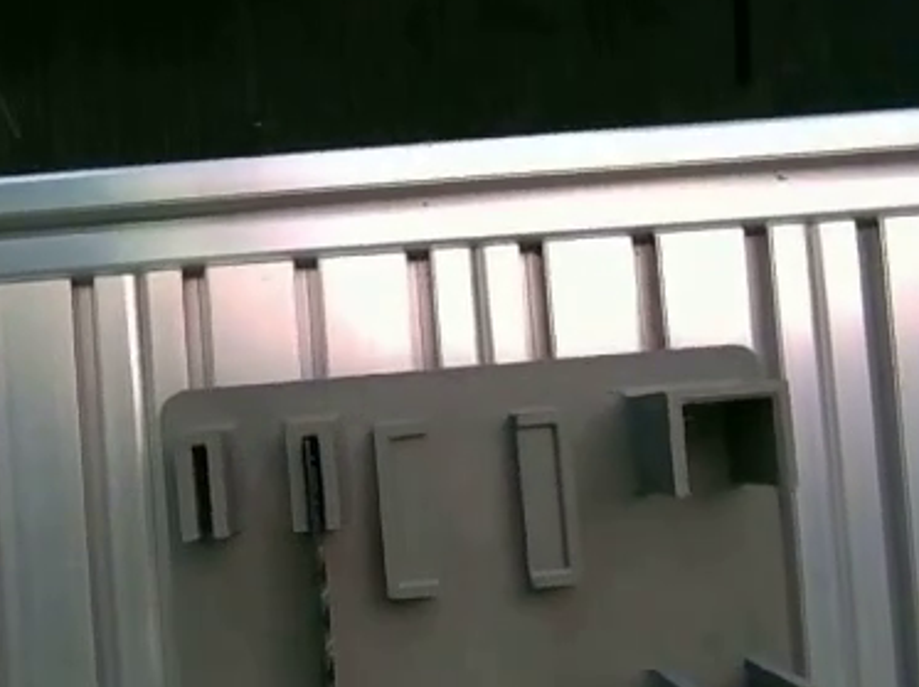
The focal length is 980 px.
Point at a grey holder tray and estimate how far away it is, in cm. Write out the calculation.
Location: (555, 540)
Edges: (180, 674), (796, 623)
Apparent span = sqrt((796 - 180)^2 + (674 - 623)^2) = 618 px
Real span ≈ 21.3 cm
Distance = focal length * real span / apparent span = 980 * 21.3 / 618 = 33.8 cm
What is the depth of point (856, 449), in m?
0.341
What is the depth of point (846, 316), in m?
0.343
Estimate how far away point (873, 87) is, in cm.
115.6
